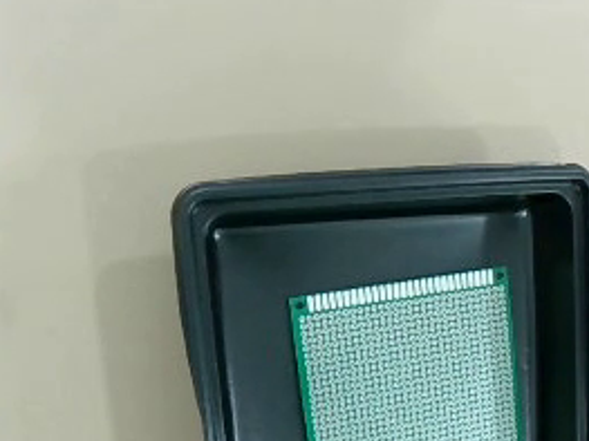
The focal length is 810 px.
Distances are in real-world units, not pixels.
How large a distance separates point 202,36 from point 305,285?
3.53 inches

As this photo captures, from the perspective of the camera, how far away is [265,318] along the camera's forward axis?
26.5cm

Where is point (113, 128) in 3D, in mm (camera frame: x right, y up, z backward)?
(-58, 31, -257)

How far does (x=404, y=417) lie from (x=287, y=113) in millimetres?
112

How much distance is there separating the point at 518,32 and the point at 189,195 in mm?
140

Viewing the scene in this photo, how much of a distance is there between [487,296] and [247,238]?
88 mm

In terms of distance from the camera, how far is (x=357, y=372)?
271 mm

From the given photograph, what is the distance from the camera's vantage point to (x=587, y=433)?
0.258 metres

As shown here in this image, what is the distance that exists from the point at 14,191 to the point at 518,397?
0.190 meters

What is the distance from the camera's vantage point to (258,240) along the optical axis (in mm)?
265

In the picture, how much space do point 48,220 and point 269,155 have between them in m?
0.075

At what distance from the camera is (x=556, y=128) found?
29.1 centimetres

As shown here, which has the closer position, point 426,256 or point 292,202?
point 292,202

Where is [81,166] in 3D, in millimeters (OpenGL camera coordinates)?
(-68, 18, -255)

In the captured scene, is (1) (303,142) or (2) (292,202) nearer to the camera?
(2) (292,202)

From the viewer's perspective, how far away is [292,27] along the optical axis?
0.886ft

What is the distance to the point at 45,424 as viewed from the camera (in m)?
0.251

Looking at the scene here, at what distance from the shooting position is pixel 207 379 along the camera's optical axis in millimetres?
233

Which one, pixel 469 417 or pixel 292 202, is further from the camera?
pixel 469 417

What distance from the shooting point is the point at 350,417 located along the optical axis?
0.270 metres

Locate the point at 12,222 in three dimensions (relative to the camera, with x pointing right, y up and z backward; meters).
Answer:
(-0.091, 0.001, -0.250)
